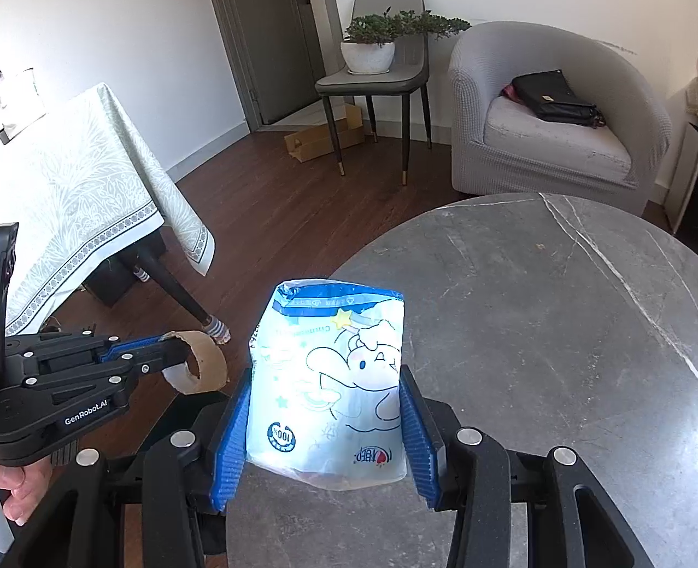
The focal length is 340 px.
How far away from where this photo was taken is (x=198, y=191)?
1609 millimetres

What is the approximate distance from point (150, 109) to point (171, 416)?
1781mm

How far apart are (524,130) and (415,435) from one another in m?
0.993

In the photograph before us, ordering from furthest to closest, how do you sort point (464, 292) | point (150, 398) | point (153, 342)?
point (150, 398) → point (464, 292) → point (153, 342)

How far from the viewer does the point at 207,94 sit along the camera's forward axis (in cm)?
175.3

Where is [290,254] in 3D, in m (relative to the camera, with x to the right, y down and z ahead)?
(-0.196, -0.100, 1.114)

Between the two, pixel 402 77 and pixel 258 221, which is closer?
pixel 402 77

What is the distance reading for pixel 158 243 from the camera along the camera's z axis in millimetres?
1208

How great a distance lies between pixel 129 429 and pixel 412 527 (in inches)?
35.10

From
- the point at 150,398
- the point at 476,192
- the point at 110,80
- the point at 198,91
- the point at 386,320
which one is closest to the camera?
the point at 386,320

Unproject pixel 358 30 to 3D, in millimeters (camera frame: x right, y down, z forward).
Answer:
(55, -929, 976)

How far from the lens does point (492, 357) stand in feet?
0.623

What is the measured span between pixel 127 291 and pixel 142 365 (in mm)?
1203

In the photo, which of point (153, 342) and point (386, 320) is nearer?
point (386, 320)

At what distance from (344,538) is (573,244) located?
0.278 meters

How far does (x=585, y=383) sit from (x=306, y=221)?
1.151 m

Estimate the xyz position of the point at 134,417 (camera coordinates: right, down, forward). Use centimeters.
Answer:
(-58.1, 36.8, 73.0)

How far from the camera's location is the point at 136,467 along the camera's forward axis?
2.41 inches

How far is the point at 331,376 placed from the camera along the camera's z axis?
0.109m

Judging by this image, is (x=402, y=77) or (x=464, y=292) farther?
(x=402, y=77)

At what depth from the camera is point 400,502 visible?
140 mm

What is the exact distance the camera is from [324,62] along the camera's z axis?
2414 mm

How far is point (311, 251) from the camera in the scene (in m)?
1.109
